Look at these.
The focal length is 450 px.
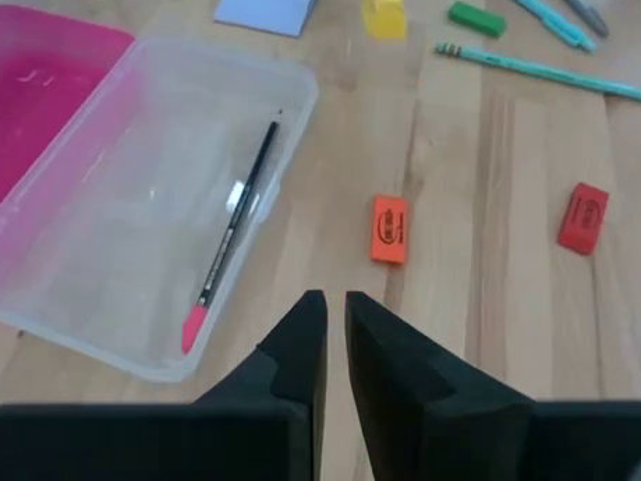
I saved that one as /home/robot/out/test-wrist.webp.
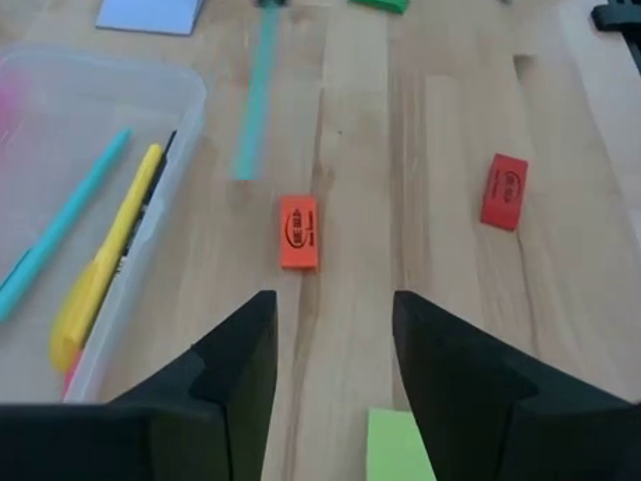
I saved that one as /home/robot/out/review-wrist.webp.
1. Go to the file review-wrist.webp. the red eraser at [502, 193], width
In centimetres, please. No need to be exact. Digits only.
2
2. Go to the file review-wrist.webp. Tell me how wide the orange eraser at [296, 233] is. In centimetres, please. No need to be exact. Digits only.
2
